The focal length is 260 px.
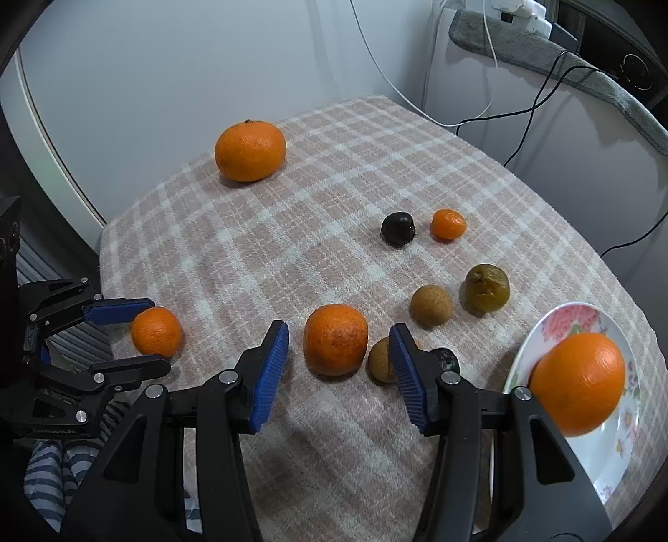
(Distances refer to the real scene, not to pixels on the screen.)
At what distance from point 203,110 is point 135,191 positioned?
137 mm

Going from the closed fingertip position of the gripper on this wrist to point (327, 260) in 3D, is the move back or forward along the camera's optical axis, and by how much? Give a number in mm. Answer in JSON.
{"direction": "forward", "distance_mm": 56}

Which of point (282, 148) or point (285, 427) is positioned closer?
point (285, 427)

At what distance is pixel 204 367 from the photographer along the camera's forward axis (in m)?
0.140

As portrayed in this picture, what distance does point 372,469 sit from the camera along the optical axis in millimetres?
108

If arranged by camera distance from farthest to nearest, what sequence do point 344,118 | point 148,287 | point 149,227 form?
point 344,118, point 149,227, point 148,287

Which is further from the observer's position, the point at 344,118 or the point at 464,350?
the point at 344,118

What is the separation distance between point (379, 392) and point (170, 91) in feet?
1.161

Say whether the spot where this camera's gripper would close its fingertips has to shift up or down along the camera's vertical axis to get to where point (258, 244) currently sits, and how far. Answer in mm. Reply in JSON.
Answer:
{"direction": "up", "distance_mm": 52}

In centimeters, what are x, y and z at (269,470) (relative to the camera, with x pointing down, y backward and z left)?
(11.6, -10.7, 3.7)

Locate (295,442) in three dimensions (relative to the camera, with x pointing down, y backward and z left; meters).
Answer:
(0.100, -0.117, 0.022)

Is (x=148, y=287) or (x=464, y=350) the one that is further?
(x=148, y=287)

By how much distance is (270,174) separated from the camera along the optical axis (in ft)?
0.786

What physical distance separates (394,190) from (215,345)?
0.644 ft

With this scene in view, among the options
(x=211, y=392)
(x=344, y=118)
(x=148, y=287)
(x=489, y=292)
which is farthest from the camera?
(x=344, y=118)

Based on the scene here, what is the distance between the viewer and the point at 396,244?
0.193 metres

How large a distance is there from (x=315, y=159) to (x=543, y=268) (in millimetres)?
251

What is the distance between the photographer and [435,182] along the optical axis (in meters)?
0.235

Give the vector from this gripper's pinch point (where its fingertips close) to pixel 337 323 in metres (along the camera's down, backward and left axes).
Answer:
(-0.008, 0.008, 0.000)

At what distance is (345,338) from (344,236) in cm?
9.8

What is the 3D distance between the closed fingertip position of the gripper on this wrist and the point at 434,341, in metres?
0.067

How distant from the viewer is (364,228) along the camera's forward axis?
0.203m

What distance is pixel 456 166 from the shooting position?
9.84 inches

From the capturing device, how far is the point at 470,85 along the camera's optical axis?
34.1 centimetres

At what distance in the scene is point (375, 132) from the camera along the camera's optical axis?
0.952ft

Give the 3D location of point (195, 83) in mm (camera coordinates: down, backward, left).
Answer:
(-212, -212, 165)

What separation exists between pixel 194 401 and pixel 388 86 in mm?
507
